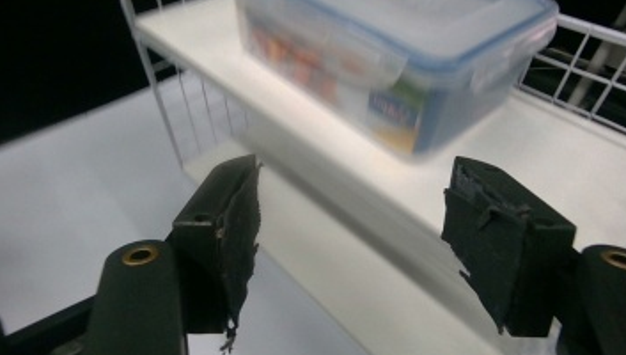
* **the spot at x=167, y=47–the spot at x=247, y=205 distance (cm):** 28.9
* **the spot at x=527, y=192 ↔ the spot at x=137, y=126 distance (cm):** 56.6
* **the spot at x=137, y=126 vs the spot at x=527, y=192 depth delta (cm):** 47.6
